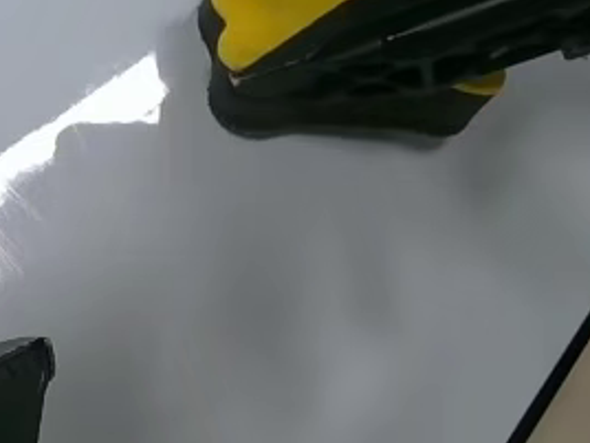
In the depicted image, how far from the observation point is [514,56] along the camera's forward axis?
16.7 cm

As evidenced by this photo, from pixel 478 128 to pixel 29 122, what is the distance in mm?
112

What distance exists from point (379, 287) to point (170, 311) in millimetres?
50

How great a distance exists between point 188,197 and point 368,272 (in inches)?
1.73

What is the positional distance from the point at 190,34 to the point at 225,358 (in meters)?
0.073

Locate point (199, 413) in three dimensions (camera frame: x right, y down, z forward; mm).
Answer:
(-18, 37, 163)

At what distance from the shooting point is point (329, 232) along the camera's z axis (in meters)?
0.192

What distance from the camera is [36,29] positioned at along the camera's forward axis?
0.177 metres

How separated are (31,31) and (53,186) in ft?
0.110

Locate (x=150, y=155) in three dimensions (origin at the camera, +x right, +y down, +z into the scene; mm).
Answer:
(-30, -13, 179)

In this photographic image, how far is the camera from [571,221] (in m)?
0.230

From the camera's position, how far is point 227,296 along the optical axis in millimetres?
175

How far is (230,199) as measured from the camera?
0.184 m

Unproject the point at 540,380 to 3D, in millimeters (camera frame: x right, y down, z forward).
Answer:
(59, 39, 209)

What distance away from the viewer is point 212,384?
167 mm

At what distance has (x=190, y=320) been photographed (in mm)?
170

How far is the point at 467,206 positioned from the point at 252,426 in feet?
0.265

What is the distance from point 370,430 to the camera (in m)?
0.181
